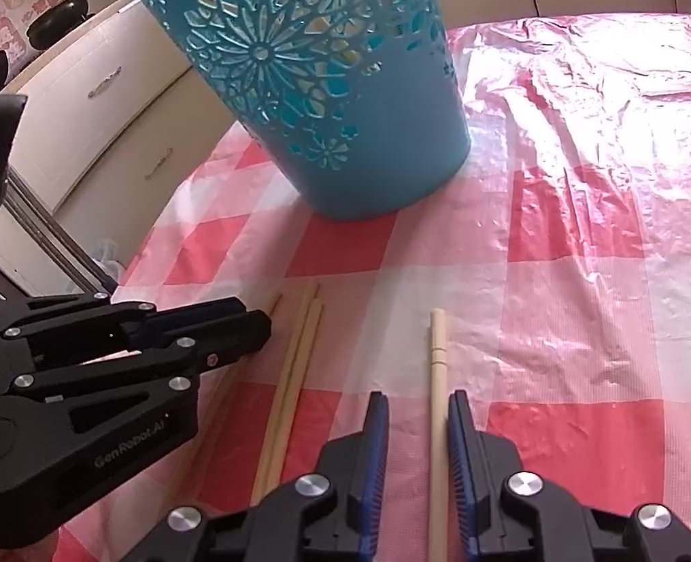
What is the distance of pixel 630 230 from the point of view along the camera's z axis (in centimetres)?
13.2

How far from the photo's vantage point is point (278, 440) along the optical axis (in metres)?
0.149

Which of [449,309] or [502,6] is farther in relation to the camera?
[502,6]

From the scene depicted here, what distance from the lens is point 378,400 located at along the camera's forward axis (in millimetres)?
119

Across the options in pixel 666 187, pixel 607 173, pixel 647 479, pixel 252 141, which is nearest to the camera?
pixel 647 479

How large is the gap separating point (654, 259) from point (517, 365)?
6.6cm

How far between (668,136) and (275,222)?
0.727 ft

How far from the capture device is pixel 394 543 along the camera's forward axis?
106 mm

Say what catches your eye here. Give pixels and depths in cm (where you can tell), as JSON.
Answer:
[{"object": "basket", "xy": [353, 155], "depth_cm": 17.7}, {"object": "dark pan", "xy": [60, 19]}]

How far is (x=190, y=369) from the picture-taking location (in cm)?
13.6

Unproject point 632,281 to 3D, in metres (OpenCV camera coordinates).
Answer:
(0.098, -0.001, 0.120)

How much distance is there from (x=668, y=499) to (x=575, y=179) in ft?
0.448

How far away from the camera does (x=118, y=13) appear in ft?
3.174

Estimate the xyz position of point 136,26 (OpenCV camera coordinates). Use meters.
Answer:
(-0.706, -0.802, 1.035)

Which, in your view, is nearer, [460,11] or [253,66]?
[253,66]

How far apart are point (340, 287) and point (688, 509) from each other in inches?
6.22

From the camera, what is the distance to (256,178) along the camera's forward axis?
297mm

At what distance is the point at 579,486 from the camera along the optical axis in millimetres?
91
